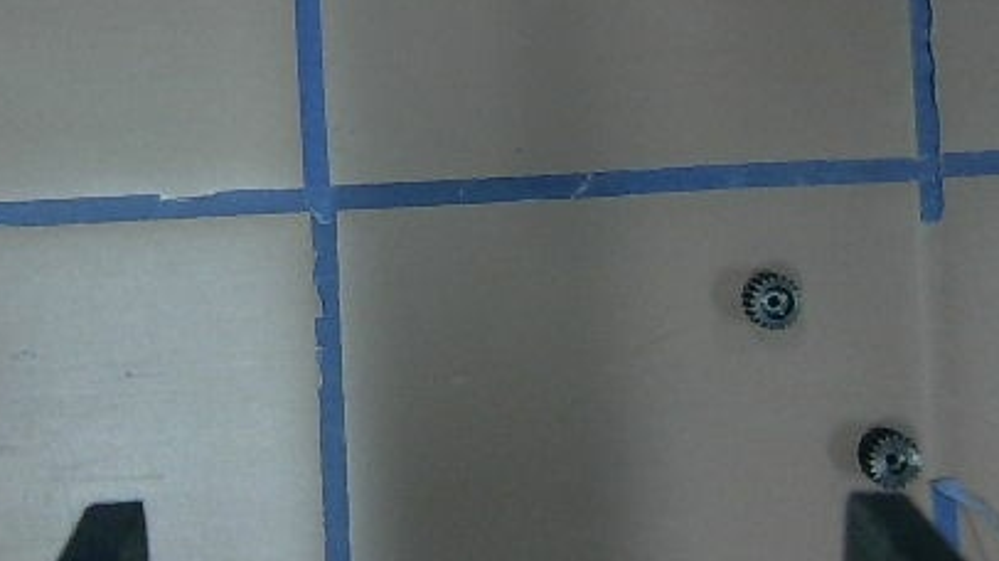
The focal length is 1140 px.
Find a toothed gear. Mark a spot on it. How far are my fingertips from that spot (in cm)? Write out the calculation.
Where the fingertips would meet: pixel (488, 522), depth: about 16.0 cm
Toothed gear: pixel (889, 453), depth: about 44.6 cm
Forward = object depth - fingertip depth = 44.6 - 16.0 = 28.6 cm
Right of the fingertips: about 17.9 cm
Down from the fingertips: about 7.6 cm
Total distance = sqrt(forward^2 + right^2 + down^2) = sqrt(28.6^2 + 17.9^2 + 7.6^2) = 34.6 cm
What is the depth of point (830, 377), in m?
0.452
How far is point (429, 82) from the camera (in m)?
0.454
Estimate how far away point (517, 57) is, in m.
0.455
